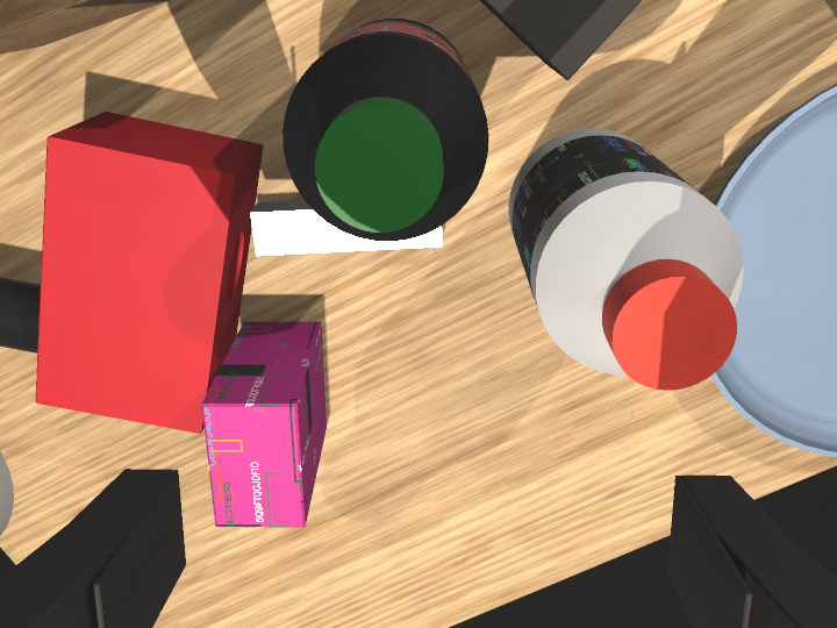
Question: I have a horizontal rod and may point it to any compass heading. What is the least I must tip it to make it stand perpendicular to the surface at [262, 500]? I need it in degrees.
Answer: 90°

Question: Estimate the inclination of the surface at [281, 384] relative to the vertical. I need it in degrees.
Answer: 0°

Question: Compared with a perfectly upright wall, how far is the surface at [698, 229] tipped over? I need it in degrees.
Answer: 34°

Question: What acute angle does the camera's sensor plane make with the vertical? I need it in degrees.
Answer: 68°

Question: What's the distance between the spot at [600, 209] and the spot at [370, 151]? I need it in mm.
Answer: 68mm

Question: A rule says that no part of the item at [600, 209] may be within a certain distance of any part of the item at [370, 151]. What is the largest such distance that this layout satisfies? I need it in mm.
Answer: 24mm

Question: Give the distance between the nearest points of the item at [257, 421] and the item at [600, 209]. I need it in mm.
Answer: 82mm

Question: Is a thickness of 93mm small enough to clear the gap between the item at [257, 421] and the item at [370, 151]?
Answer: No

